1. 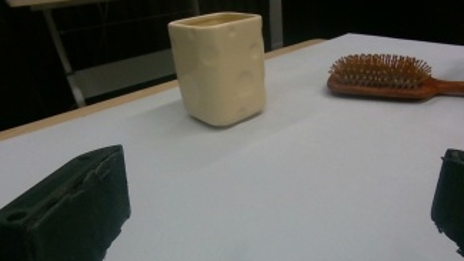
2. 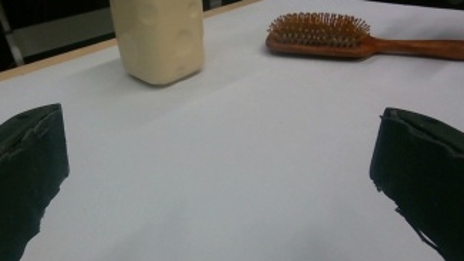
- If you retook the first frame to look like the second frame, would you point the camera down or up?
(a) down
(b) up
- a
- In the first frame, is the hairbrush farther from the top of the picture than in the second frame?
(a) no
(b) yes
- b
